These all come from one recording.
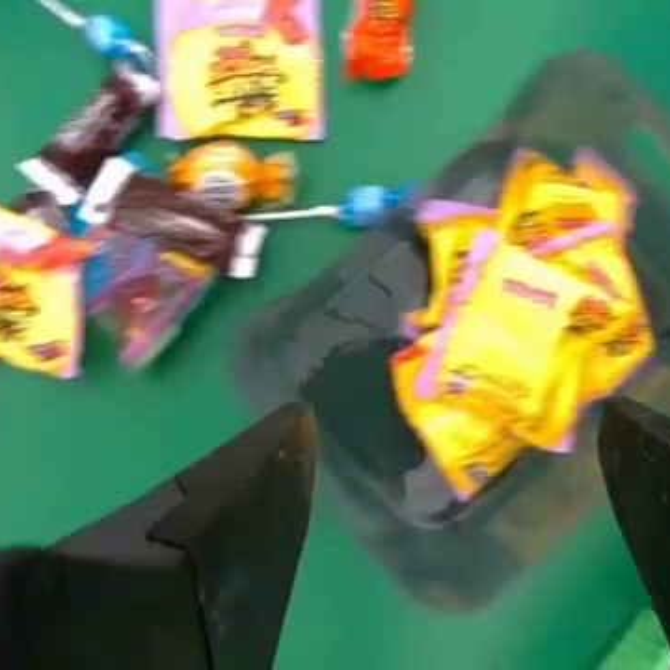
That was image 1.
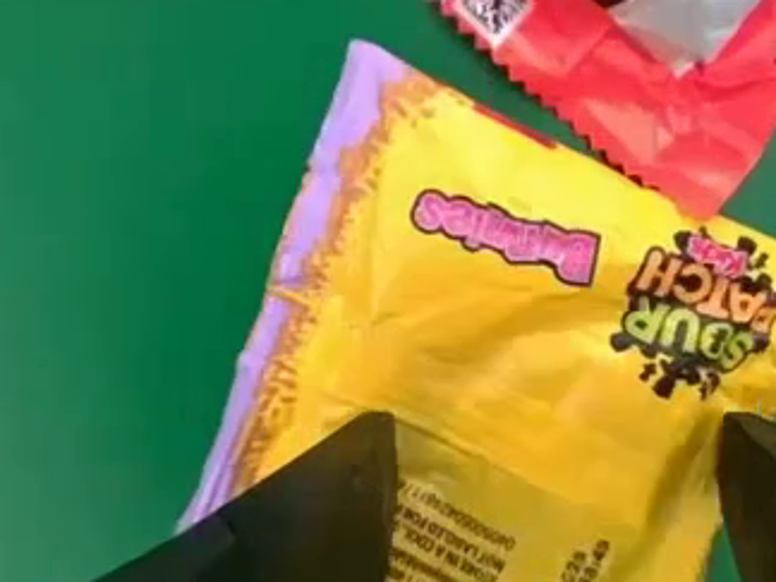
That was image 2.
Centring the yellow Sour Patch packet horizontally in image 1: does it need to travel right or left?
right
